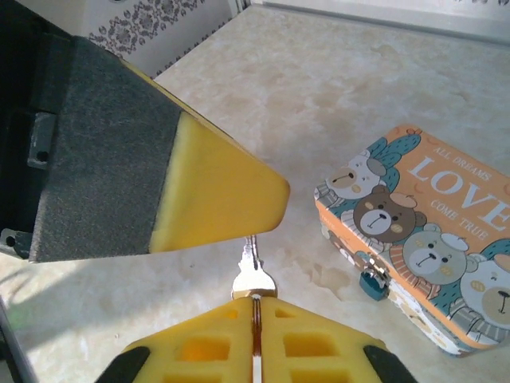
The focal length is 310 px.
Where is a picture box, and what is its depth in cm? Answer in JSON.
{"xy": [446, 200], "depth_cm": 25.8}
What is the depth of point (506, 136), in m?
0.362
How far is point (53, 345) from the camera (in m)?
0.346
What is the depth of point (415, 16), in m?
0.534
